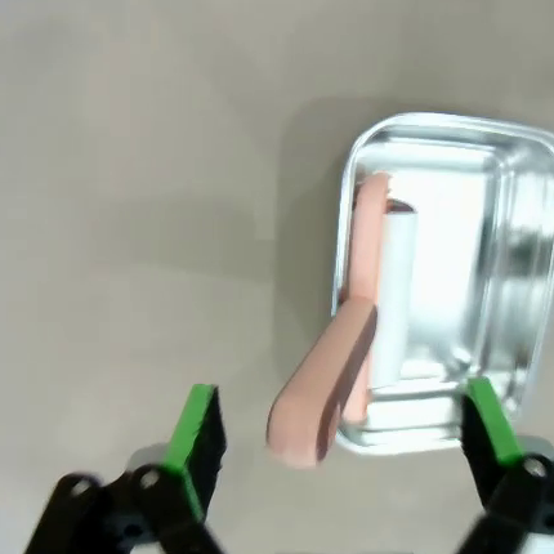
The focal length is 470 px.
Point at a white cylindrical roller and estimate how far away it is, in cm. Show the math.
Pixel: (389, 347)
Opposite edges: (386, 384), (403, 203)
Span in the image = √((403 − 386)² + (384 − 203)²) = 182 px
Physical span ≈ 10.0 cm
Depth = focal length × physical span / span in the image = 470 × 10.0 / 182 = 25.8 cm
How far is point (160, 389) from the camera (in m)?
0.28
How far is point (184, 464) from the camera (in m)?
0.10
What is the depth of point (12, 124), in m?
0.22
